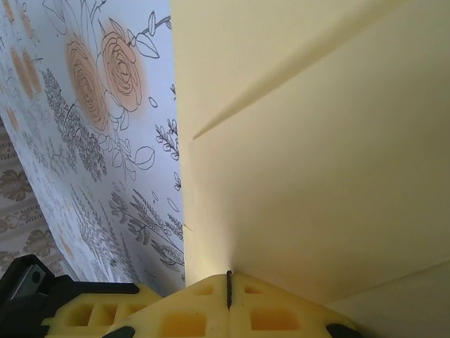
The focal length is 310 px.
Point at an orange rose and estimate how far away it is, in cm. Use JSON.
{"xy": [86, 84], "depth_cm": 13.4}
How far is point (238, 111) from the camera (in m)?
0.066
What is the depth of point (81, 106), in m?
0.152
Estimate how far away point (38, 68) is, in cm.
19.2
